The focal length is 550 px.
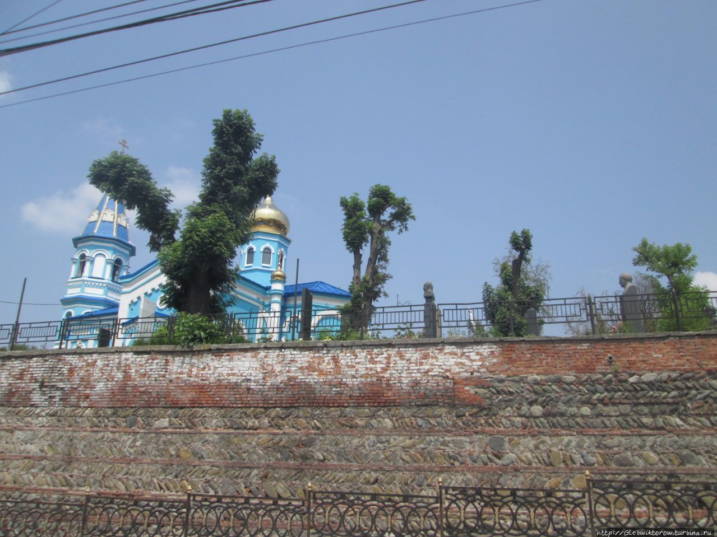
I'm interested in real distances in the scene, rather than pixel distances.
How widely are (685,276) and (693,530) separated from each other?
12010mm

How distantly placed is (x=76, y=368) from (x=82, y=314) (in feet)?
61.5

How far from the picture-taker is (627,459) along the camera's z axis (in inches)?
328

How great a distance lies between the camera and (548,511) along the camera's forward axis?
7429 mm

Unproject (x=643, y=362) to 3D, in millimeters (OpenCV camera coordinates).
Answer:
(4693, 1540, 9017)

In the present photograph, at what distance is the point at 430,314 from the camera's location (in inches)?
427

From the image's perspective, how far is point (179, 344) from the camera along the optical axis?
35.9 ft

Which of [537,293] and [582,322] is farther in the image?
[537,293]

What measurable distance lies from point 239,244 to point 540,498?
32.4ft

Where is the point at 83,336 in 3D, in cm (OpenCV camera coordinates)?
(-659, 164, 1315)

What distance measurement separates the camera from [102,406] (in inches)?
425

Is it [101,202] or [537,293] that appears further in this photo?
[101,202]

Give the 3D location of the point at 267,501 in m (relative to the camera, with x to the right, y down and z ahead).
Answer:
(-1.50, 3.83, 9.00)

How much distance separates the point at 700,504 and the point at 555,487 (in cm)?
188

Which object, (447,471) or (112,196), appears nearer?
(447,471)

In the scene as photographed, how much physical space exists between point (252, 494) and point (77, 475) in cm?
348

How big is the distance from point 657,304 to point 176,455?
9.32 meters

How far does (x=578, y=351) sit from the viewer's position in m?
9.27

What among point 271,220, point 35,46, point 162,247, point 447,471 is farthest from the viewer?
point 271,220

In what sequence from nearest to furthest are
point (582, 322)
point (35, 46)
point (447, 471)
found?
point (35, 46) → point (447, 471) → point (582, 322)

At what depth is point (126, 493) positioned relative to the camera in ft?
31.3

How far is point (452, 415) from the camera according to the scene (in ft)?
30.3

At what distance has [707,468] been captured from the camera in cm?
801
